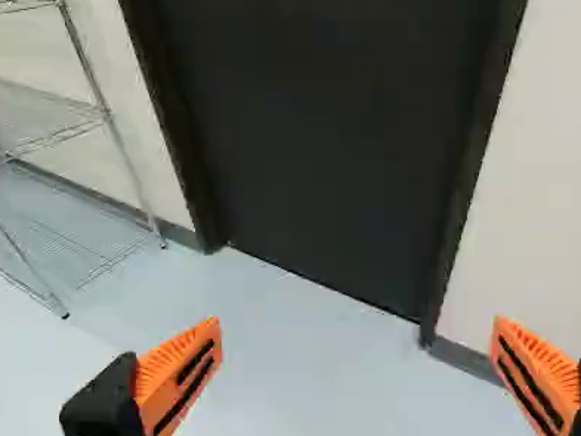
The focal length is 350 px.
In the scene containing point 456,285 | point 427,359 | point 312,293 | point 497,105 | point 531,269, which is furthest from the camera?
point 312,293

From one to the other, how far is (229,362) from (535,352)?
3.558ft

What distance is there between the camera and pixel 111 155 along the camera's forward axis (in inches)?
59.36

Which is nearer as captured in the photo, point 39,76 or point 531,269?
point 531,269

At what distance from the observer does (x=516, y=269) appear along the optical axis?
2.420 ft

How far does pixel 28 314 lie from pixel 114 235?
1.405 feet

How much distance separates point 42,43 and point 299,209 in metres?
1.033

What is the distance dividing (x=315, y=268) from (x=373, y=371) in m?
0.407

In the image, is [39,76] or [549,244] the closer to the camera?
[549,244]

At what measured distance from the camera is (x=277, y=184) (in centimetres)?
113.7

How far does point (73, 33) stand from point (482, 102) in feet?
3.920

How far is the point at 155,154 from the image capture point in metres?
1.336

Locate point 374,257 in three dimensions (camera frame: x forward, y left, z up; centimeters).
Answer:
(105.0, -25.9, -12.2)

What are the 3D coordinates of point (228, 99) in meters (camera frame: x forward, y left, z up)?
(1.074, 0.168, 0.332)

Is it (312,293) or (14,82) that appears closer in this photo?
(312,293)

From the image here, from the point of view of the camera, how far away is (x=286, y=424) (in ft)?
3.008

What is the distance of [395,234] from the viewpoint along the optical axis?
96.0 cm

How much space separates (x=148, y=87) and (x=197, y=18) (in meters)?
0.269

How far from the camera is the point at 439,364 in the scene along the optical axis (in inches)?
38.89

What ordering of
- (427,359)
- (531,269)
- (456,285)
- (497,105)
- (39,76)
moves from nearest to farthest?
(497,105) → (531,269) → (456,285) → (427,359) → (39,76)

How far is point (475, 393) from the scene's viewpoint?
0.902m

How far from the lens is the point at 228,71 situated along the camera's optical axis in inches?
40.12

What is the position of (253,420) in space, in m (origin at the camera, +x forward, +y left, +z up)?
(0.939, 0.099, -0.547)
